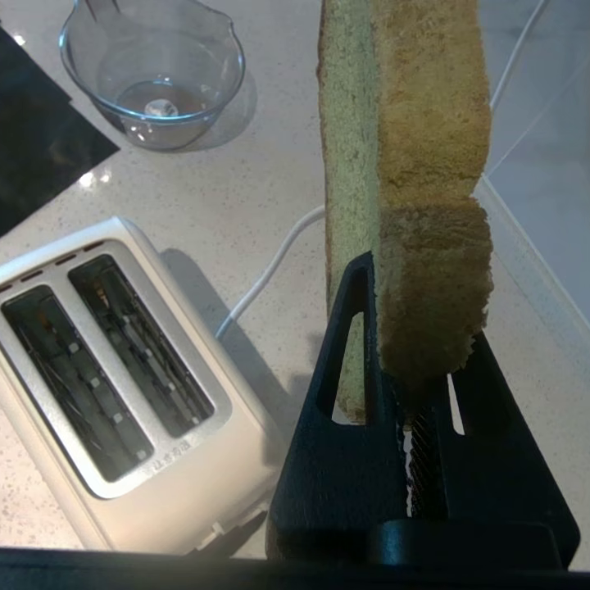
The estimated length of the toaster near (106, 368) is 21.3 cm.
